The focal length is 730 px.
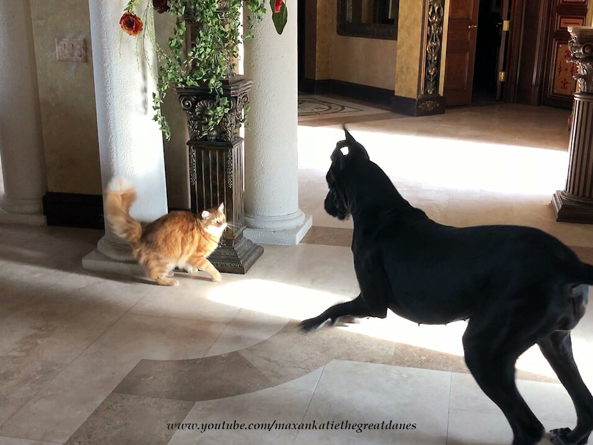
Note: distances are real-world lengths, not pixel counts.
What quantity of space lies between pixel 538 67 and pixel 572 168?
17.3 feet

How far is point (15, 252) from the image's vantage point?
4.60m

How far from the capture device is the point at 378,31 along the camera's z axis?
10.0 m

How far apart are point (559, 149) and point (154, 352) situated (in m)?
5.58

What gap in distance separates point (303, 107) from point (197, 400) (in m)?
7.40

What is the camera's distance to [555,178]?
641 centimetres

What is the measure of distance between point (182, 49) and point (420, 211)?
197 cm

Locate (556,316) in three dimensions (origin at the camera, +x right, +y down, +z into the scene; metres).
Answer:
(0.79, 0.28, 2.20)

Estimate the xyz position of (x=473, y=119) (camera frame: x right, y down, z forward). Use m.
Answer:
(2.23, -1.30, 9.19)

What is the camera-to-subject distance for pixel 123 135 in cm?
404

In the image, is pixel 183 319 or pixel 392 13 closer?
pixel 183 319

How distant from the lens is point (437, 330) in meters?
3.59

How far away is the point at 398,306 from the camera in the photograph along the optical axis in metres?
2.58

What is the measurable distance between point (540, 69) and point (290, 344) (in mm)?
7990

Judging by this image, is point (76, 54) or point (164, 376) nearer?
point (164, 376)

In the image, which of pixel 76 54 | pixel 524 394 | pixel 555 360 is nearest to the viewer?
pixel 555 360

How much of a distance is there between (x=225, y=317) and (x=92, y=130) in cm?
189

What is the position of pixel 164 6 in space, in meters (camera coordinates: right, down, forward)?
(-0.65, -1.07, 3.66)

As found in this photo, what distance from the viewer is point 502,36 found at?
1039 centimetres

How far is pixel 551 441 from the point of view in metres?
2.65

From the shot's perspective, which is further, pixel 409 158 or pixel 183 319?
pixel 409 158

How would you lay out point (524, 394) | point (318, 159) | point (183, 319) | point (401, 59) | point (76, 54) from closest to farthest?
point (524, 394), point (183, 319), point (76, 54), point (318, 159), point (401, 59)

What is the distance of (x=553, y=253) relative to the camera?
220 cm
